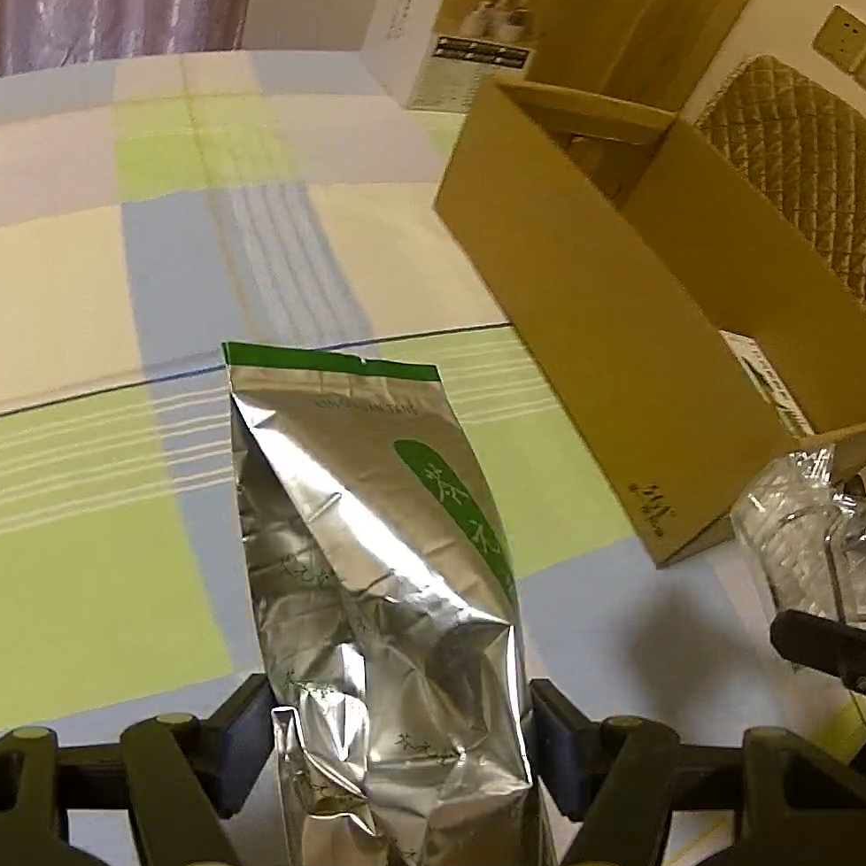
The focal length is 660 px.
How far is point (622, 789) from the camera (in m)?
0.080
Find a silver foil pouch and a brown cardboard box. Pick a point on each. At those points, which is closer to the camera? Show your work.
Silver foil pouch: pixel (373, 540), depth ≈ 13.8 cm
Brown cardboard box: pixel (599, 217), depth ≈ 33.8 cm
Compare the depths: 13.8 < 33.8
Closer: silver foil pouch
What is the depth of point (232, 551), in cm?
31.6
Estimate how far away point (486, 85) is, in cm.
38.9
